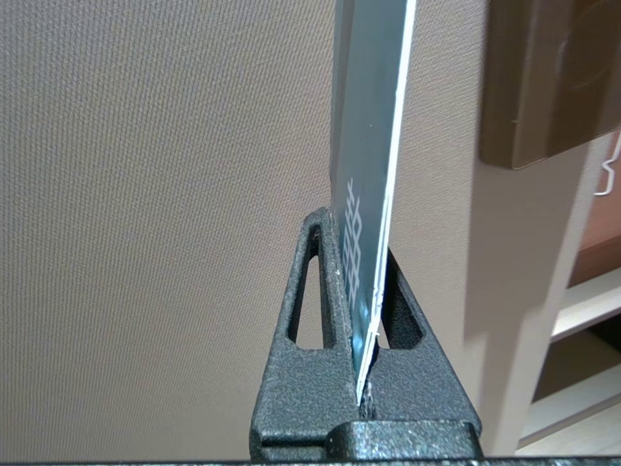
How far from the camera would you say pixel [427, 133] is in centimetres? around 20.7 centimeters
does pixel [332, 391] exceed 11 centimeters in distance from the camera no
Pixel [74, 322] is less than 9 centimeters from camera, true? no
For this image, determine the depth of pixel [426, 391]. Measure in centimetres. around 8.0 centimeters
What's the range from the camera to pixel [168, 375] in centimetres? around 25.1 centimeters
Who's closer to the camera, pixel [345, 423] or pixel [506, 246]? pixel [345, 423]
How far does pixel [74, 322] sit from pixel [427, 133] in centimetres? around 19.6 centimeters
